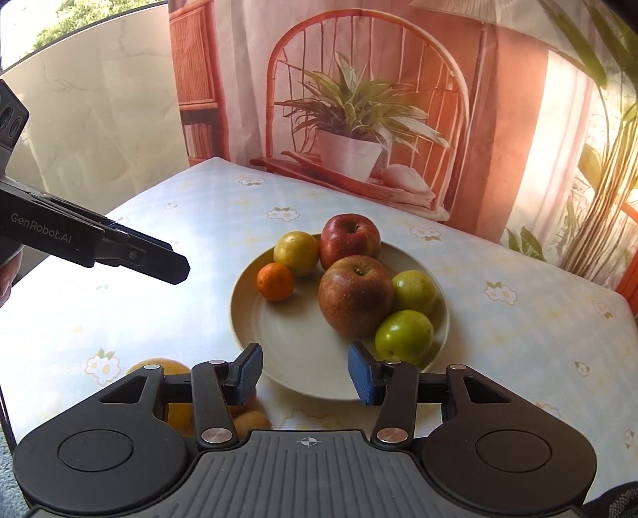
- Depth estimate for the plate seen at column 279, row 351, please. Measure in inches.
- Its depth is about 9.6 in.
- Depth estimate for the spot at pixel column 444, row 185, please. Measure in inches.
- Its depth is about 18.3 in.
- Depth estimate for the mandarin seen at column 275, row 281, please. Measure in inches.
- Its depth is about 10.5 in.
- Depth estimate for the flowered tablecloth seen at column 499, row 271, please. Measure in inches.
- Its depth is about 12.7 in.
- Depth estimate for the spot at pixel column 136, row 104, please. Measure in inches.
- Its depth is about 29.5 in.
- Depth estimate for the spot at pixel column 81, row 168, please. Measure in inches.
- Its depth is about 30.3 in.
